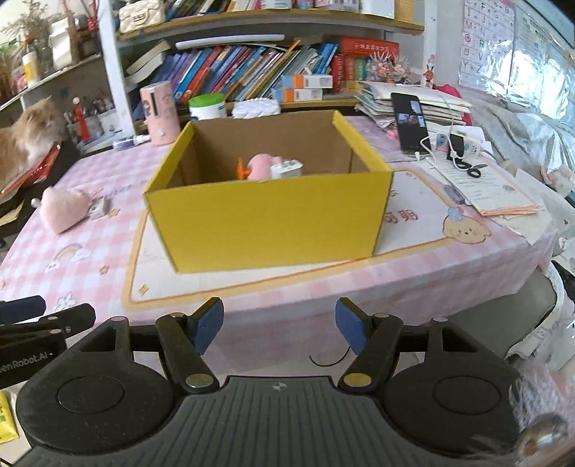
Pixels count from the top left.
Operator: Work out whether the surface at 212,149 or the surface at 405,290 is the more distant one.
Robot: surface at 212,149
Operator: Work out whether the surface at 401,219 or the surface at 151,310 is the more distant one.
Robot: surface at 401,219
Operator: Work out whether the surface at 303,144 or the surface at 134,155 is the more distant one.
Robot: surface at 134,155
